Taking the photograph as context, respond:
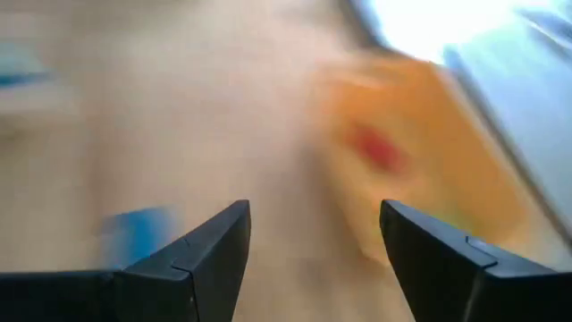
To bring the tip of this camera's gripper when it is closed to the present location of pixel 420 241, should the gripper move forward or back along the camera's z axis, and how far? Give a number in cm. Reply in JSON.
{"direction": "back", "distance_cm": 3.1}

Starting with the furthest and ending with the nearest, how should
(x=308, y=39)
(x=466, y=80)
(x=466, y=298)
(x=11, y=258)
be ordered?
(x=466, y=80), (x=308, y=39), (x=11, y=258), (x=466, y=298)

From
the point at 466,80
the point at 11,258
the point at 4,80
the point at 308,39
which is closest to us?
the point at 11,258

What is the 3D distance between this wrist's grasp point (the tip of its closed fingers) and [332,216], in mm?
184

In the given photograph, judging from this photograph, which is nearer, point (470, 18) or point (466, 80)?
point (466, 80)

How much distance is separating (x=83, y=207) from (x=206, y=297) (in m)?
0.239

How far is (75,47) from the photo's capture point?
0.311 m

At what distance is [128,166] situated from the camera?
0.879ft

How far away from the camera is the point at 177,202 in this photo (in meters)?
0.263

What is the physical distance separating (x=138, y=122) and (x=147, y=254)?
0.450ft

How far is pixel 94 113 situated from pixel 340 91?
24.3 cm

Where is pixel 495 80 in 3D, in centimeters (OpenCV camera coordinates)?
(30.7, -12.2, 43.7)

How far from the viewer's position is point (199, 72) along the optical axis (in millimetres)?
330

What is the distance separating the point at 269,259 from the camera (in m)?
0.258

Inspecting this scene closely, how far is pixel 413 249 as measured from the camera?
0.082 m

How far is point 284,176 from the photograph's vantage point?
0.295 m

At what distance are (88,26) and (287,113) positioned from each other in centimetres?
24.6

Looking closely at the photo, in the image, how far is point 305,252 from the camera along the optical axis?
0.267m

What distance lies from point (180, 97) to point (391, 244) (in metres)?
0.281

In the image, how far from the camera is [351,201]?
0.817ft

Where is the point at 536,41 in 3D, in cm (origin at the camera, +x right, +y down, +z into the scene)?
(42.7, -21.0, 50.6)

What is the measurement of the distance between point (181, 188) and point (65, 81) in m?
0.166

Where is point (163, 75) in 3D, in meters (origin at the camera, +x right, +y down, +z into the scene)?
(-0.142, -0.094, 0.319)

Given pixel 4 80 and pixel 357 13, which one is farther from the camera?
pixel 357 13

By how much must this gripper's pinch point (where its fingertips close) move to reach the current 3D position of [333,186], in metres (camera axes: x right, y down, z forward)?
(0.032, 0.007, 0.193)

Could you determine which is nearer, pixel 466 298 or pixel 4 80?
pixel 466 298

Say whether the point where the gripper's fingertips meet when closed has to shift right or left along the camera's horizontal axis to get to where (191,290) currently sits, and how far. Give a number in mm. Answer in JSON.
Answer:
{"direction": "left", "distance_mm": 31}
